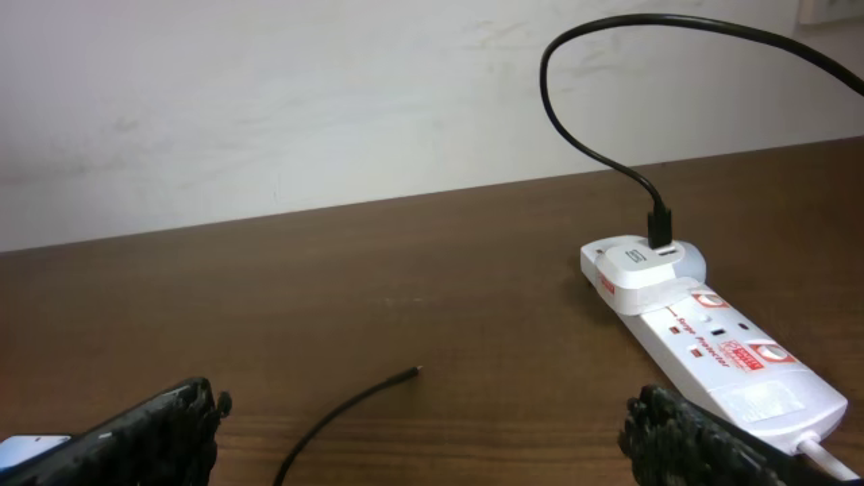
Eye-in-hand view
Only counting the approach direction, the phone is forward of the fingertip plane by 6.7 inches.
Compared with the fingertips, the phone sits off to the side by 12.5 inches left.
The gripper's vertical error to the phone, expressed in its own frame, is 8.5 inches down.
